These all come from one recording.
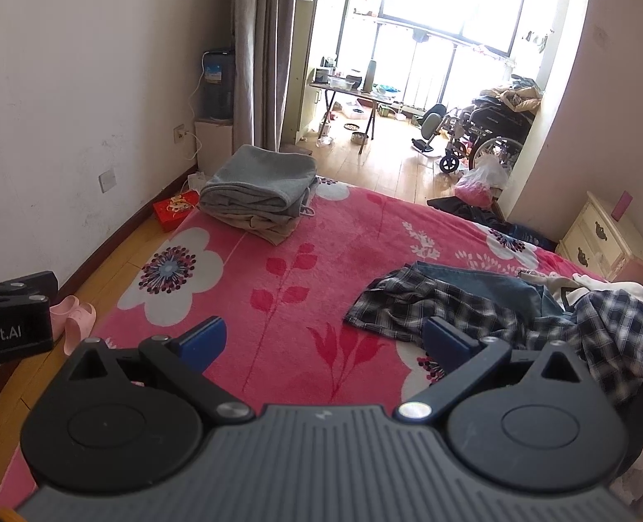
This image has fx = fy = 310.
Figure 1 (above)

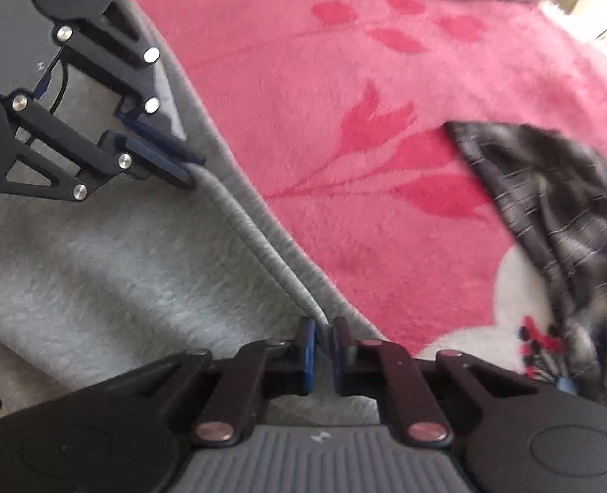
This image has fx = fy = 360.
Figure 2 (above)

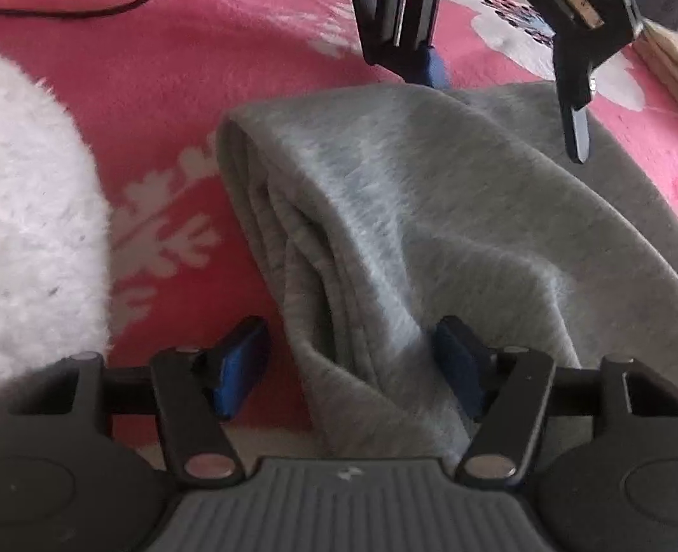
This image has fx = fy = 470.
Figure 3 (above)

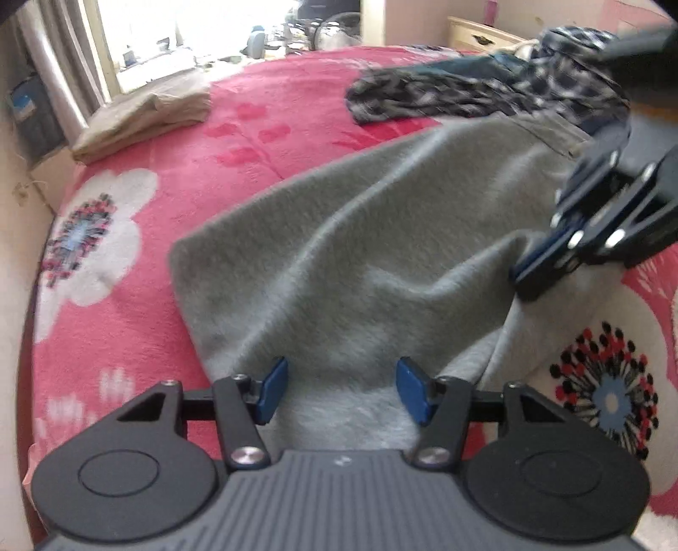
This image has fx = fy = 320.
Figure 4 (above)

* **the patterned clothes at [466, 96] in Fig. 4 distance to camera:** 422 mm.
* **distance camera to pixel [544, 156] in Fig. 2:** 241 mm.
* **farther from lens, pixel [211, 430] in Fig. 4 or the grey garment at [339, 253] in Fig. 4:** The grey garment at [339, 253] in Fig. 4.
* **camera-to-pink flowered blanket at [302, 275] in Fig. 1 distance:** 620 mm.
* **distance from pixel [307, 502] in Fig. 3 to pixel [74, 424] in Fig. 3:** 40 mm.
